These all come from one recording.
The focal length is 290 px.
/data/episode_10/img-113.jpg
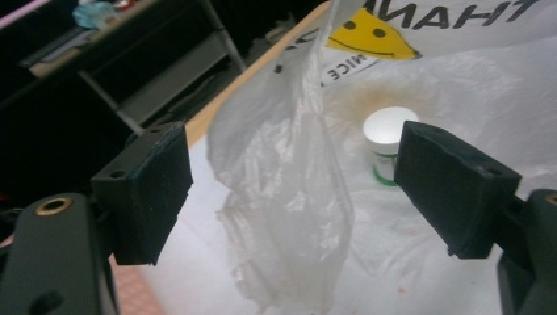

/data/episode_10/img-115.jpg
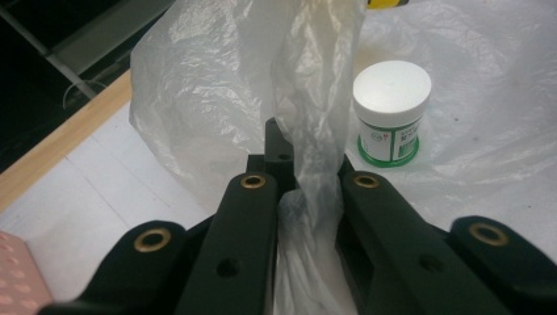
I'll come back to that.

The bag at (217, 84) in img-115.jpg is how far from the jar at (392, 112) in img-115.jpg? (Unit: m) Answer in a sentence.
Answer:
A straight line from the jar at (392, 112) in img-115.jpg to the bag at (217, 84) in img-115.jpg would be 0.101 meters long.
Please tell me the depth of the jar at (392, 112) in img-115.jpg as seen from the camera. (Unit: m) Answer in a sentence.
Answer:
From where the picture was taken, the jar at (392, 112) in img-115.jpg is about 0.147 meters away.
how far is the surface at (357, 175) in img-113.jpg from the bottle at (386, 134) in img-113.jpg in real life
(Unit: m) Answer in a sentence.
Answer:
distance from the bottle at (386, 134) in img-113.jpg to the surface at (357, 175) in img-113.jpg is roughly 0.058 meters
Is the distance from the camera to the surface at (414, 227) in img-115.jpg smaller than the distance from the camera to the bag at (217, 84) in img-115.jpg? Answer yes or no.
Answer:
Yes.
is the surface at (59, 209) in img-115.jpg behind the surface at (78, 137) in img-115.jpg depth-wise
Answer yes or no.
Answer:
No.
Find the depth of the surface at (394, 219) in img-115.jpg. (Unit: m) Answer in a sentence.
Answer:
The camera sees the surface at (394, 219) in img-115.jpg at a depth of 0.067 meters.
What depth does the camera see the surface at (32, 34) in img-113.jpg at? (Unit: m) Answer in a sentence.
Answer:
The depth of the surface at (32, 34) in img-113.jpg is 1.238 meters.
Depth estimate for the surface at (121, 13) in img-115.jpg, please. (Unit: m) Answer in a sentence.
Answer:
The surface at (121, 13) in img-115.jpg is at a depth of 1.396 meters.
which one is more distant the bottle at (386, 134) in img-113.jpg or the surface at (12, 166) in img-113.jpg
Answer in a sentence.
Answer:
Of the bottle at (386, 134) in img-113.jpg and the surface at (12, 166) in img-113.jpg, the more distant from the viewpoint is the surface at (12, 166) in img-113.jpg.
